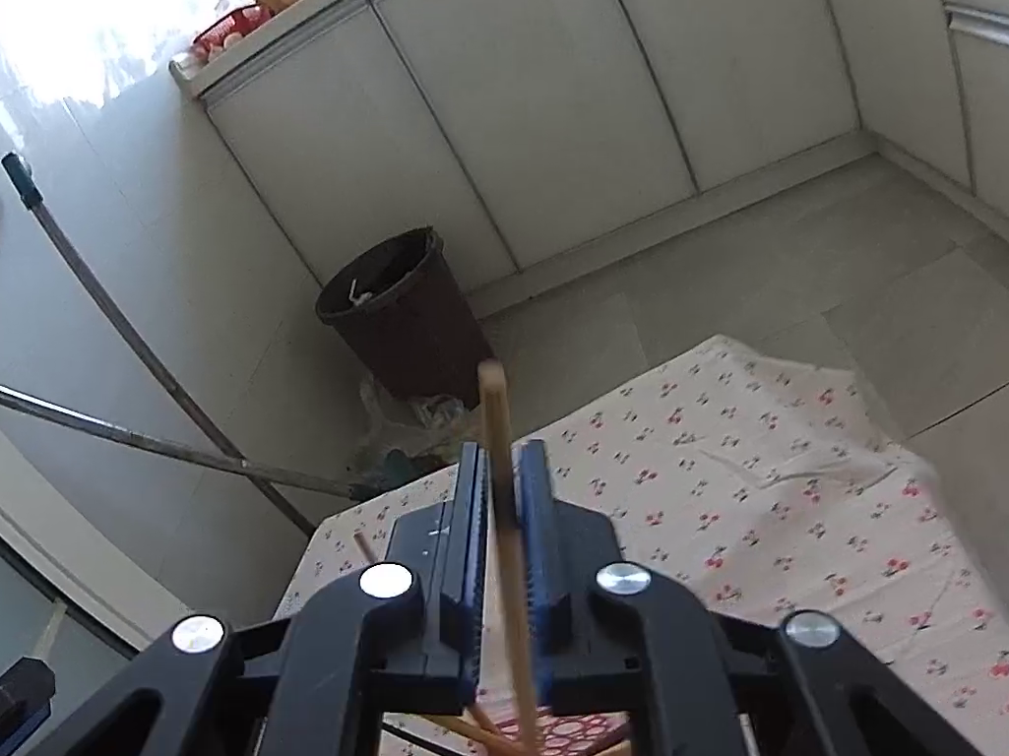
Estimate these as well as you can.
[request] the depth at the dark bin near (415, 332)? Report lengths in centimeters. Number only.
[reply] 101.5
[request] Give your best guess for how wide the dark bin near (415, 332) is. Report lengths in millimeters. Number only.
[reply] 212
